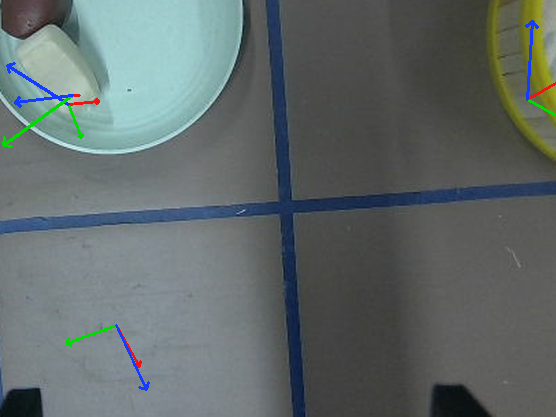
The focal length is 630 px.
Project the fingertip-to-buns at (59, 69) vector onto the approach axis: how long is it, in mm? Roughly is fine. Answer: 303 mm
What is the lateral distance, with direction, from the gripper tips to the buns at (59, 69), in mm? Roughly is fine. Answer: Left by 101 mm
